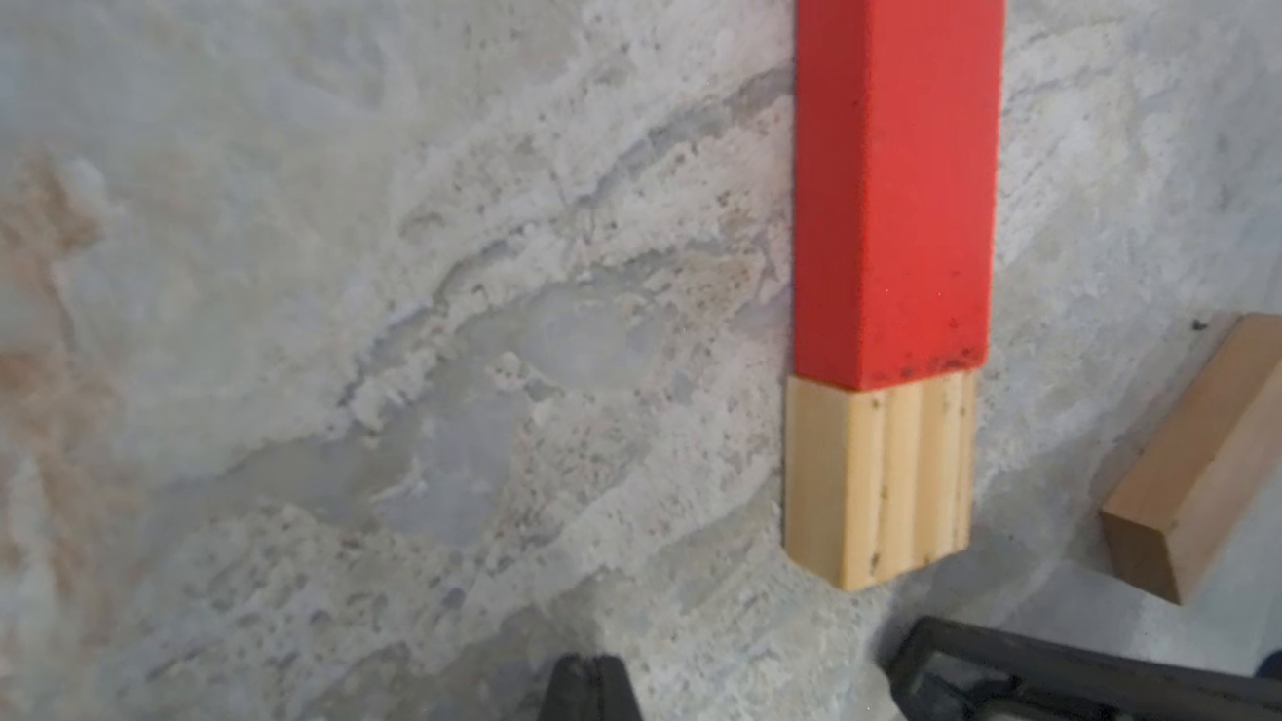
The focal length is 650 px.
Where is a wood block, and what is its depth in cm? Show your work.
Position in the image: (1180, 501)
Opposite edges: (1167, 417), (1264, 483)
Apparent size = √((1264 − 1167)² + (483 − 417)²) = 117 px
True size ≈ 2.8 cm
Depth = focal length × true size ÷ apparent size = 650 × 2.8 ÷ 117 = 15.6 cm
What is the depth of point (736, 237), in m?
0.100
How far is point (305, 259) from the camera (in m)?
0.075
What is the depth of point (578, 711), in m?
0.081
